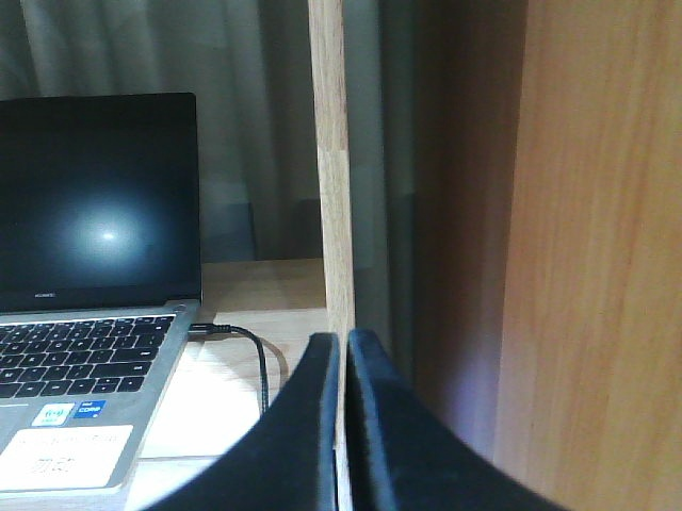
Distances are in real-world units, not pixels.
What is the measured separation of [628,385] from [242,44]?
0.531m

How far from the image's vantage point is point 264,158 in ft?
2.169

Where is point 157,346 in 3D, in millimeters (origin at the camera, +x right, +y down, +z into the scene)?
(-156, 88, 445)

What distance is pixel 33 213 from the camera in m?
0.524

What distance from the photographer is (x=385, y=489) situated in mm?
62

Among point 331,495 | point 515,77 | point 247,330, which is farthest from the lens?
point 247,330

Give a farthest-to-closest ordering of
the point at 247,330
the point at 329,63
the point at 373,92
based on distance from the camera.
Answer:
the point at 373,92 > the point at 247,330 > the point at 329,63

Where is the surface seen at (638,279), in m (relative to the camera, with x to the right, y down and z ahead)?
(0.138, 0.017, 0.248)

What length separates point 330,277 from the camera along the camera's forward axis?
1.076 feet

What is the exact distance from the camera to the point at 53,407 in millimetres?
382

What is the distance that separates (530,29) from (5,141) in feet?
1.623

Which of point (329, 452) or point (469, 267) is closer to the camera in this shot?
point (329, 452)

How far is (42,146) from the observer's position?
0.527m

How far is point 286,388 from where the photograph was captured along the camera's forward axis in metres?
0.090

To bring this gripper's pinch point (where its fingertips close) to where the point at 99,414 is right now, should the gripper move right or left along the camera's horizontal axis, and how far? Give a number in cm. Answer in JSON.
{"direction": "left", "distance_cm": 17.0}

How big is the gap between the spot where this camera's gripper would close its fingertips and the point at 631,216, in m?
0.193

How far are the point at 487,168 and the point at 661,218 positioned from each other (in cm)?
18.9

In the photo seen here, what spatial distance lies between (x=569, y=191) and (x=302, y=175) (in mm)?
411

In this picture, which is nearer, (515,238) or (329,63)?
(329,63)

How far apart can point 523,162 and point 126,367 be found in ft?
1.092

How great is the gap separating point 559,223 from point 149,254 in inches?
15.23

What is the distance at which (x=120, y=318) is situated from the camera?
1.612ft

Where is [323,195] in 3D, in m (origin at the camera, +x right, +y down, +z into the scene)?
(-0.011, -0.027, 0.309)

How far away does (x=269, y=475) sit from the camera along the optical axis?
0.213ft

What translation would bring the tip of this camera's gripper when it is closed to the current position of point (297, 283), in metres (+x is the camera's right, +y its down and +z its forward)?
(-0.049, 0.016, 0.461)

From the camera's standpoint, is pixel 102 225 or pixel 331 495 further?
pixel 102 225

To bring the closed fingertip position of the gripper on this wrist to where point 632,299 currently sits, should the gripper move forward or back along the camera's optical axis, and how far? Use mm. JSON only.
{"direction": "forward", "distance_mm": 133}
